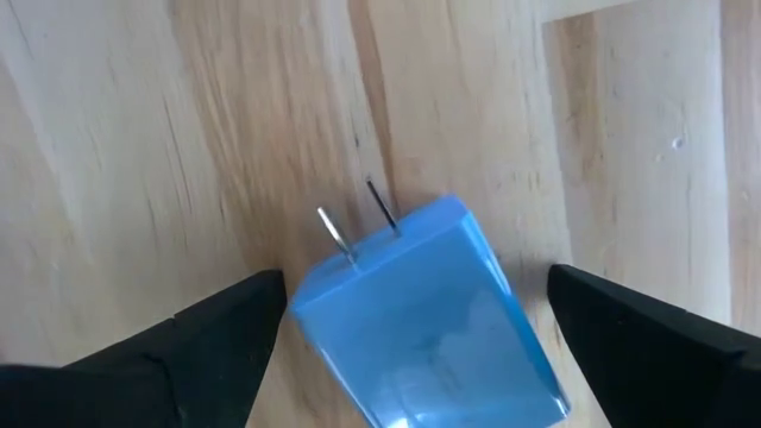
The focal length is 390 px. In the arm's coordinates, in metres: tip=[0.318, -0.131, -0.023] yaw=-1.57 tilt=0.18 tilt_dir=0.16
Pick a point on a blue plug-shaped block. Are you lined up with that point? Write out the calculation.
Blue plug-shaped block: at (423, 321)
Spot straight below the gripper: (425, 278)
Offset right in the picture ~ -0.003 m
Offset up in the picture ~ 0.003 m
Picture right, in the arm's axes = (cos(yaw), sin(yaw)) = (cos(-1.57), sin(-1.57)) = (0.001, -1.000)
Picture up, in the arm's axes = (-sin(yaw), cos(yaw)) = (1.000, 0.001)
Move = offset right * picture right + offset up * picture up = -0.003 * (0.001, -1.000) + 0.003 * (1.000, 0.001) = (0.003, 0.003) m
Target = tip + move = (0.318, -0.131) + (0.003, 0.003) = (0.321, -0.128) m
Distance to move = sqrt(0.003**2 + 0.003**2) = 0.004 m
Lined up (within 0.02 m)? 0.004 < 0.02, so yes
